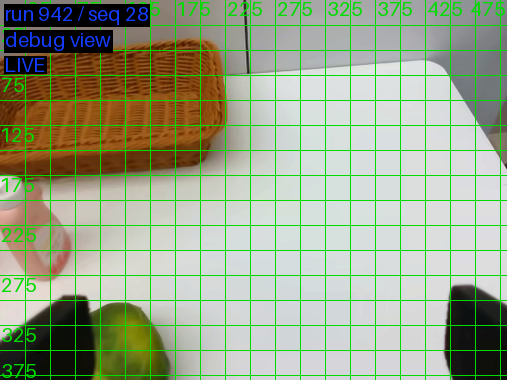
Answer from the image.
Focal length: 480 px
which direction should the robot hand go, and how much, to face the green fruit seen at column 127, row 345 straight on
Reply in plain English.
The gripper is lined up with the green fruit seen at column 127, row 345 once it moves 9.2 centimeters left and 15.5 centimeters down.
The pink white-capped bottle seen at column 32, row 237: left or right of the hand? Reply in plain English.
Relative to my fingers, the pink white-capped bottle seen at column 32, row 237 is on my left.
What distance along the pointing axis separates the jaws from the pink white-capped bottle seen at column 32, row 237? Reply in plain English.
The fingertips would come level with the pink white-capped bottle seen at column 32, row 237 after a forward move of 26.6 centimeters.
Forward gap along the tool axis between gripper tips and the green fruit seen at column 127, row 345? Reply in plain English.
Along where the gripper points, the separation between its tips and the green fruit seen at column 127, row 345 is 17.4 centimeters.
